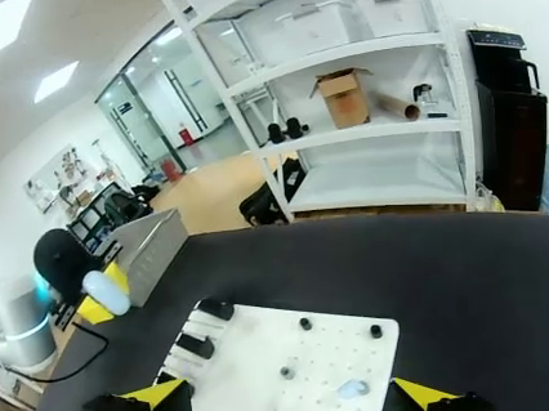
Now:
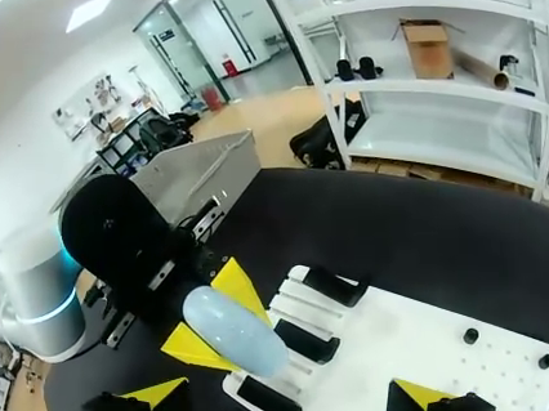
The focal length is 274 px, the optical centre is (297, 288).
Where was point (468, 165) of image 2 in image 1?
[399, 199]
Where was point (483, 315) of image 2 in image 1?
[322, 308]
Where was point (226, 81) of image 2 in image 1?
[182, 151]
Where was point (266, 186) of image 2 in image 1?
[189, 249]
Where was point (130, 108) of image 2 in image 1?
[95, 182]
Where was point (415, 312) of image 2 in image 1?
[269, 316]
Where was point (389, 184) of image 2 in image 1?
[269, 232]
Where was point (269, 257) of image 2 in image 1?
[186, 298]
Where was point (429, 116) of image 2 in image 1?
[362, 161]
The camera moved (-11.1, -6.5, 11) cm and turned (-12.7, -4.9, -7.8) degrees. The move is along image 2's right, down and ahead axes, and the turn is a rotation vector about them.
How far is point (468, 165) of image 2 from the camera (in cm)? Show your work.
Same point in image 1: (399, 199)
Lens distortion: too large to triangulate
Estimated depth ≈ 106.4 cm
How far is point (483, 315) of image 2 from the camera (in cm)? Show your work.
Same point in image 1: (322, 308)
Lens distortion: too large to triangulate
Estimated depth ≈ 20.6 cm
